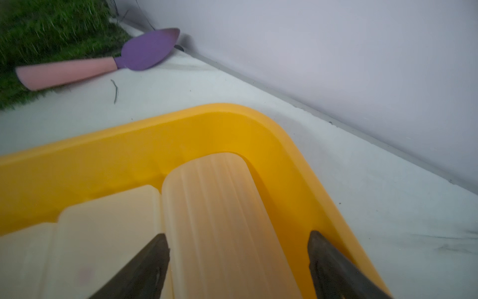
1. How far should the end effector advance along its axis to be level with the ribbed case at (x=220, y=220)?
Looking down the gripper's axis, the fingertips are behind the ribbed case at (x=220, y=220) by 0.030 meters.
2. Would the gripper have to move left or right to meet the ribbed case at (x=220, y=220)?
The side of the gripper that the ribbed case at (x=220, y=220) is on is the left.
